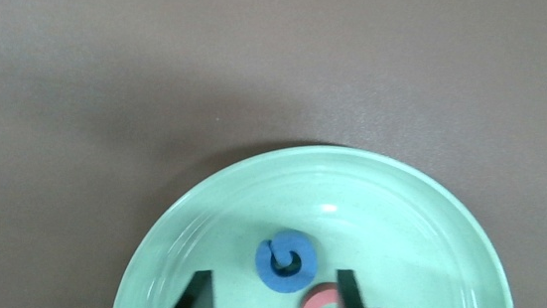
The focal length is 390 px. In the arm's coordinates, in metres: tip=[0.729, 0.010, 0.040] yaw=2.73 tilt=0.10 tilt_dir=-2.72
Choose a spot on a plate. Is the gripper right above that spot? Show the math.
Plate: at (427, 235)
Where the gripper would land: (273, 263)
Offset right in the picture ≈ 0.081 m
Offset up in the picture ≈ 0.012 m
Picture right, in the arm's axes = (cos(yaw), sin(yaw)) = (cos(2.73), sin(2.73)) = (-0.916, 0.400)
Picture up, in the arm's axes = (-sin(yaw), cos(yaw)) = (-0.400, -0.916)
Move = offset right · picture right + offset up · picture up = 0.081 · (-0.916, 0.400) + 0.012 · (-0.400, -0.916) = (-0.079, 0.021) m
Goal = tip + move = (0.729, 0.010) + (-0.079, 0.021) = (0.650, 0.031) m
Length of the move = √((-0.079)² + 0.021²) = 0.082 m
Lined up (within 0.02 m)? 0.082 ≥ 0.02, so no
